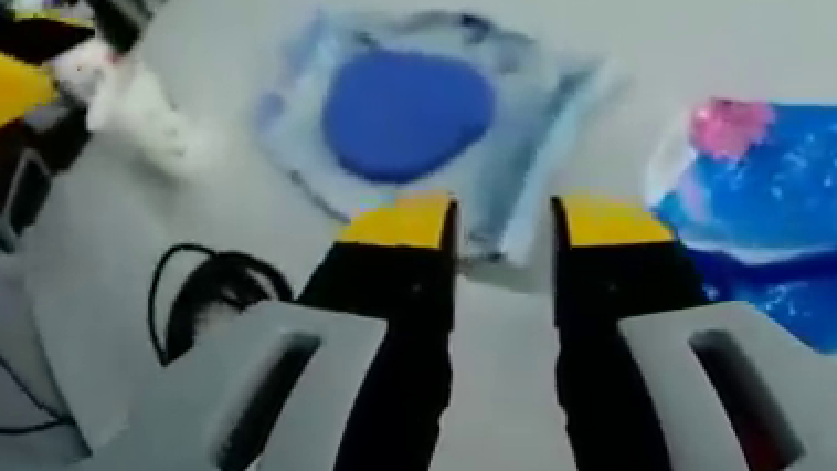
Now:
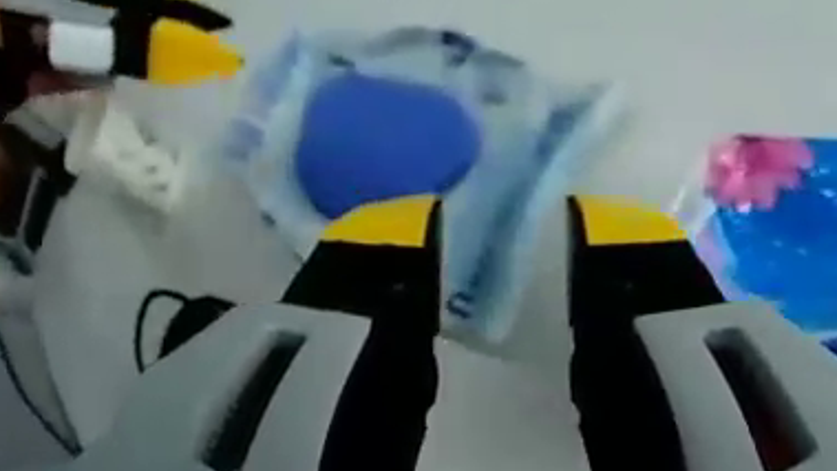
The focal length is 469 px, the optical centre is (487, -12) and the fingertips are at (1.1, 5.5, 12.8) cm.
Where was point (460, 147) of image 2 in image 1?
[476, 110]
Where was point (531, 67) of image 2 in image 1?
[542, 43]
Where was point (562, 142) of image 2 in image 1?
[568, 103]
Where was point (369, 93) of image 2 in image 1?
[393, 66]
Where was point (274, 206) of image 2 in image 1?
[301, 165]
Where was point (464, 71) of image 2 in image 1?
[482, 48]
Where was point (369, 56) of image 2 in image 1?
[393, 34]
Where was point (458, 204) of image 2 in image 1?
[475, 161]
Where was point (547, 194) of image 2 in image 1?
[555, 146]
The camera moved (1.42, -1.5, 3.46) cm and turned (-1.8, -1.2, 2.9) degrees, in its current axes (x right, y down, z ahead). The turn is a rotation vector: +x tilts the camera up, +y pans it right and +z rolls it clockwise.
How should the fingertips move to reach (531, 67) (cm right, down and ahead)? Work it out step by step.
Match in image 1: (542, 43)
Lens distortion: small
Without the rotation = (542, 43) rotated by (1.8, 1.2, -2.9) degrees = (554, 25)
Parallax in y = 25 - 67 = -42 px
Pixels from centre = 25 - (-12) = 37 px
Depth = (focal length * move down - pixels from centre * move ahead) / parallax = (469 * (-1.5) - 37 * 3.46) / (-42) = (-703.5 - 128.02) / (-42) = -831.52 / (-42) = 19.8 cm
Right of the camera = (x - centre x) * depth / focal length = (531 - 487) * 19.8 / 469 = 1.9 cm
Down from the camera = (y - centre y) * depth / focal length = (67 - (-12)) * 19.8 / 469 = 3.3 cm
From the fingertips = (right, down, depth) - fingertips = (1.9, 3.3, 19.8) - (1.1, 5.5, 12.8) = (0.8, -2.2, 7.0) cm
If I closed now, would that point be between the fingertips? no
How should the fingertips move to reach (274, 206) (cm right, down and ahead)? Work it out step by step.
Match in image 1: (301, 165)
Lens distortion: too large to triangulate
Depth: about 19.9 cm
Right of the camera: about -10.6 cm
Down from the camera: about 10.9 cm
From the fingertips = (right, down, depth) - fingertips = (-10.6, 10.9, 19.9) - (1.1, 5.5, 12.8) = (-11.7, 5.4, 7.1) cm
If I closed now, would that point be between the fingertips? no
